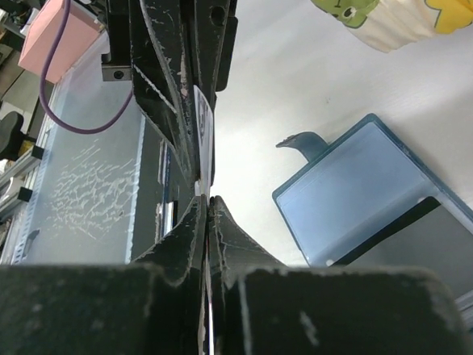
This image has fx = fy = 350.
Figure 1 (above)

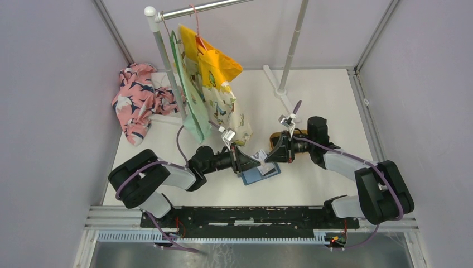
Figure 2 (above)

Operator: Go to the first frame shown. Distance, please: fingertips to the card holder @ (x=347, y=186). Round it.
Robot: The fingertips are 5in from the card holder @ (x=347, y=186).
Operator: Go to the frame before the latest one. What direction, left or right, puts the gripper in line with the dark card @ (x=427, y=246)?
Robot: Hmm, right.
